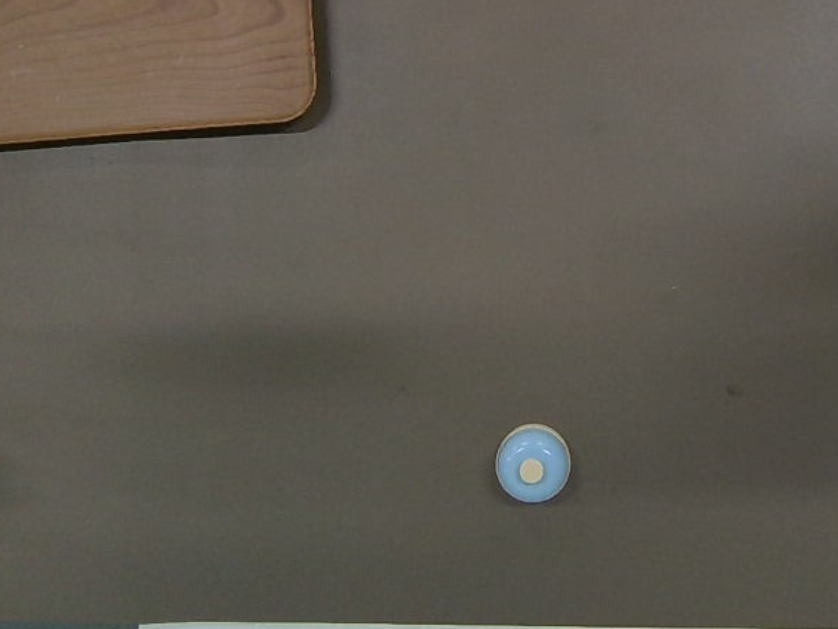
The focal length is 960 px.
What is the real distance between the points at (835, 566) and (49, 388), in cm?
69.6
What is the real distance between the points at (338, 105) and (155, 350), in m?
0.267
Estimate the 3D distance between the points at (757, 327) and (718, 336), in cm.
3.6
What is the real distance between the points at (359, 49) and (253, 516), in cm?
41.7
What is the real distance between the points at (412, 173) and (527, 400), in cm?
22.5
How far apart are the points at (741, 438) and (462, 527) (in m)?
0.254
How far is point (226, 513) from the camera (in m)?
0.820
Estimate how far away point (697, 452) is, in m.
0.836
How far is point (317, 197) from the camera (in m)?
0.849
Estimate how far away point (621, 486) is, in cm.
83.0
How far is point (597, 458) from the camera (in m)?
0.835
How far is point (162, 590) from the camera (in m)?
0.815
